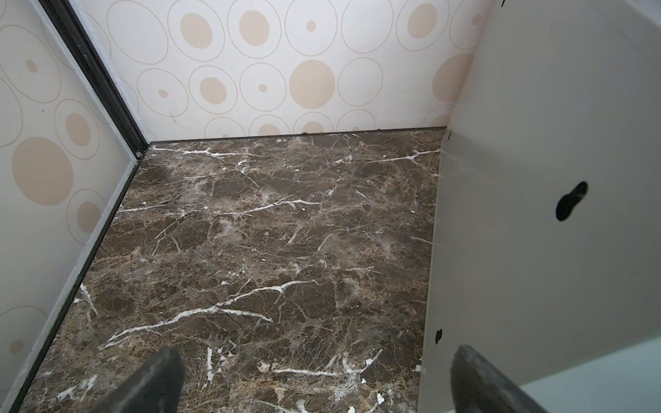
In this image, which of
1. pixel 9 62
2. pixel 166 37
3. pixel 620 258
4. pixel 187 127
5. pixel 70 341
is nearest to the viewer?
pixel 620 258

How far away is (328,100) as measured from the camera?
65.1 centimetres

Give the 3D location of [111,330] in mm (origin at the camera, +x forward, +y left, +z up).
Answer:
(365, 313, -165)

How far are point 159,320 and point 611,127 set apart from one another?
493 millimetres

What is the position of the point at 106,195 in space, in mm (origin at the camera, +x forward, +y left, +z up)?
(554, 484, 23)

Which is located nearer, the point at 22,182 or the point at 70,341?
the point at 70,341

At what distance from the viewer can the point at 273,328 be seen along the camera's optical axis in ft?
1.238

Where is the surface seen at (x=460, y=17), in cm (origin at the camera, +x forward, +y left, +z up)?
(56.4, -25.8, 35.4)

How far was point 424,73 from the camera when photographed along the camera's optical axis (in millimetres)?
637

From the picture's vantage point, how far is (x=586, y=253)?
0.143 metres

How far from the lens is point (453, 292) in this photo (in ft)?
1.032

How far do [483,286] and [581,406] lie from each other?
9.6 cm

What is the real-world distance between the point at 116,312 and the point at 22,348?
0.476 feet

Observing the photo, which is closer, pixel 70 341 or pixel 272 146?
pixel 70 341

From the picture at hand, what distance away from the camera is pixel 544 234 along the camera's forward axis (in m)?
0.179

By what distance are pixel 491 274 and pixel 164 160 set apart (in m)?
0.642

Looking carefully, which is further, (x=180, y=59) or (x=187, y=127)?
(x=187, y=127)

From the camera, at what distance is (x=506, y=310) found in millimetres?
201

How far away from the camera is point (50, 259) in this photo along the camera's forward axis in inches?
16.52

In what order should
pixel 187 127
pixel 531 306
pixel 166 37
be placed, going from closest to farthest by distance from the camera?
pixel 531 306, pixel 166 37, pixel 187 127

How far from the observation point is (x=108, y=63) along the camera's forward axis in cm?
53.0

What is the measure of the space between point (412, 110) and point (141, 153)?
68.7 cm

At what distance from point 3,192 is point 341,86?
2.001 ft
